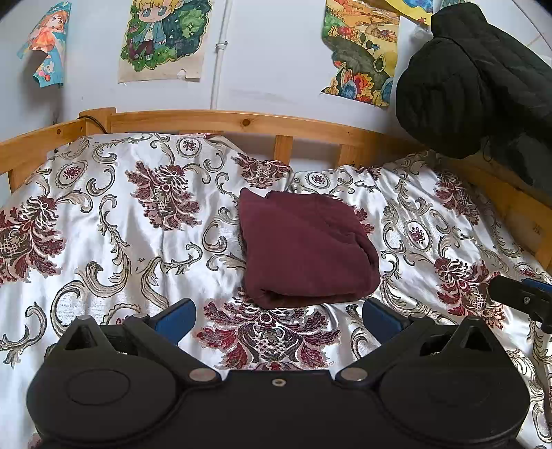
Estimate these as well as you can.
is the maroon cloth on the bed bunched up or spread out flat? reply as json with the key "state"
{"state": "bunched up"}
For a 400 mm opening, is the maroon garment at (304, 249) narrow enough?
yes
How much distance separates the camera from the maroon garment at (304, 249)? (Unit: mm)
392 mm
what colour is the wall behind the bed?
the wall is white.
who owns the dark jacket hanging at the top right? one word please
unknown
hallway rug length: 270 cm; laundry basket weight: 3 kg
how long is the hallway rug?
270 cm
